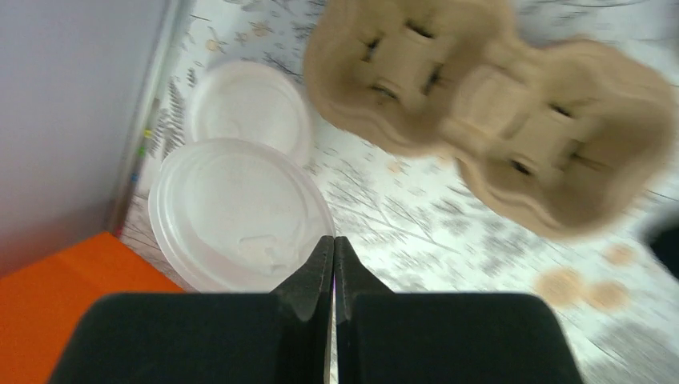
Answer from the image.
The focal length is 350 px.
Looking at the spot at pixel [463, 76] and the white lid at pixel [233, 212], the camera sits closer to the white lid at pixel [233, 212].
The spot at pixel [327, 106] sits 20.4 centimeters from the camera.
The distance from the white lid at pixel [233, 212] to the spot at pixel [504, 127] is 15.6 centimeters.
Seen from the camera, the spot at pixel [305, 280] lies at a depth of 9.3 centimeters.
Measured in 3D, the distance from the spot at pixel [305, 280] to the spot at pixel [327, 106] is 13.4 centimeters.
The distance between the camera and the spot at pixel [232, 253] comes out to 16.6 centimeters.
